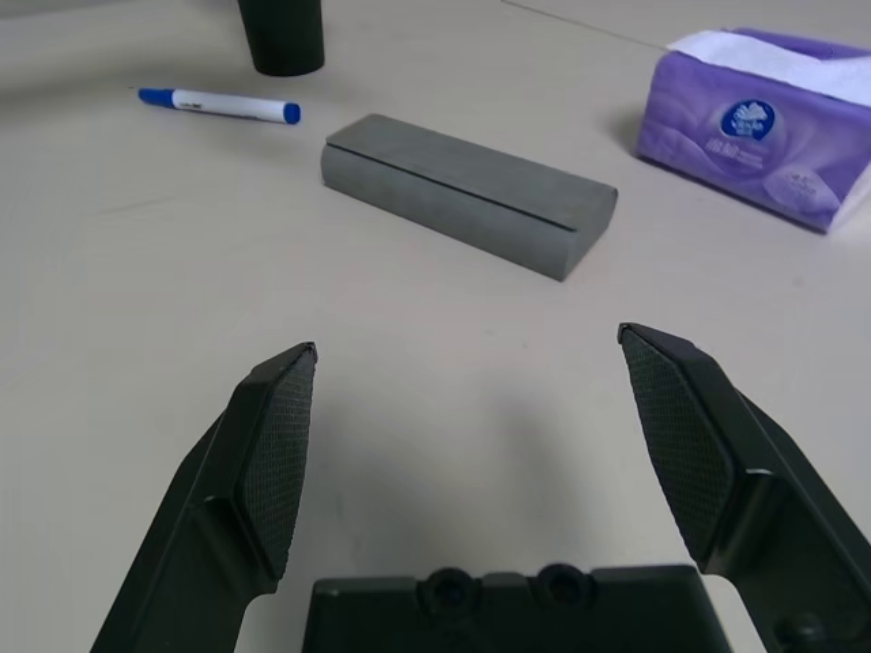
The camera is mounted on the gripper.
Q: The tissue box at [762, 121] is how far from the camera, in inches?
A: 11.0 in
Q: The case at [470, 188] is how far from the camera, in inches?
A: 10.7 in
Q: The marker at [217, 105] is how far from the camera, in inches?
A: 15.5 in
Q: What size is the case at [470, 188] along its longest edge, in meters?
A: 0.162 m
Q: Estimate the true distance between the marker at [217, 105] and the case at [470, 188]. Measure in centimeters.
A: 23.6 cm
